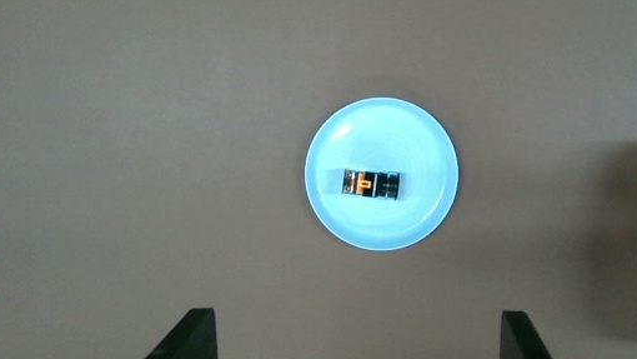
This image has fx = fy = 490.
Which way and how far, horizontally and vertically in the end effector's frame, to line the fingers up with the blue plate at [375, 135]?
0.007 meters left, then 0.046 meters up
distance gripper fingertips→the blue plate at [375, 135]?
roughly 0.446 meters
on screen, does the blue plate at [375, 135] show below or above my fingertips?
above
